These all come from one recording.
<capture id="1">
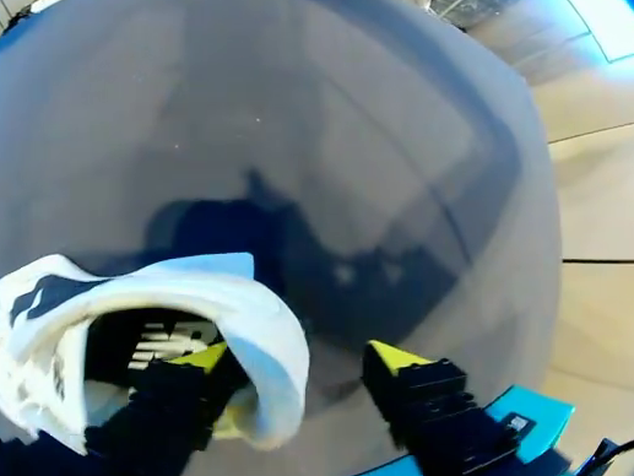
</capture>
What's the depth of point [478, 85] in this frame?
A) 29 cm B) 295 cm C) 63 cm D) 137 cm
A
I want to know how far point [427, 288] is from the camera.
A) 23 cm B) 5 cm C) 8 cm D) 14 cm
A
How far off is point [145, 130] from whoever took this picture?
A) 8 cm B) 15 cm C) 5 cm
B
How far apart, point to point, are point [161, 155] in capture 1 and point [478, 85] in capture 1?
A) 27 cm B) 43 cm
B
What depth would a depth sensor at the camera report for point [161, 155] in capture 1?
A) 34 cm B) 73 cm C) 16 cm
C
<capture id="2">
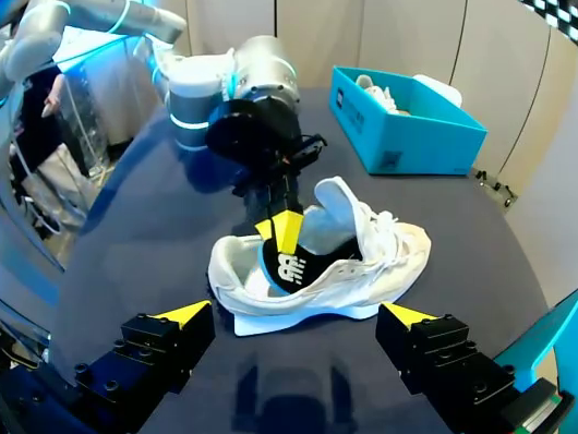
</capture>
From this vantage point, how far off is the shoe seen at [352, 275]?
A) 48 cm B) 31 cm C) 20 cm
C
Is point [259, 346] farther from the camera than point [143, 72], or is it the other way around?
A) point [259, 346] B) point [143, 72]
B
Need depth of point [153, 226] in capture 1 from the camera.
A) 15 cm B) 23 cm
A
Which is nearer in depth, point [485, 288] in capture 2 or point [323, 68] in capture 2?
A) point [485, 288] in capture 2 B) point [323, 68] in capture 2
A
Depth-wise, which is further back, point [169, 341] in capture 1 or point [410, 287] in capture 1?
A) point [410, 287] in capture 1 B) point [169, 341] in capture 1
A
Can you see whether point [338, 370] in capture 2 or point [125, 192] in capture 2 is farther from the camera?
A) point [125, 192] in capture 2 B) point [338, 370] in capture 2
A
